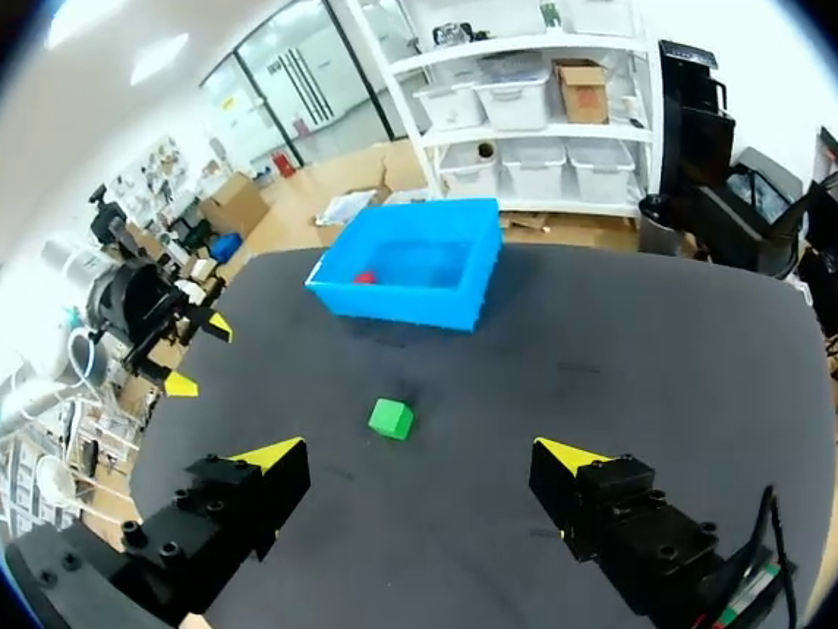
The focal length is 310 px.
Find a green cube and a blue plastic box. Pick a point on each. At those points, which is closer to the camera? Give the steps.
Green cube: pixel (393, 418), depth ≈ 28.3 cm
Blue plastic box: pixel (428, 255), depth ≈ 44.2 cm
Depths: 28.3 < 44.2
Closer: green cube
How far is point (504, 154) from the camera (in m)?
1.280
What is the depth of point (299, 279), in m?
0.530
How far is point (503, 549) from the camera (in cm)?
21.0
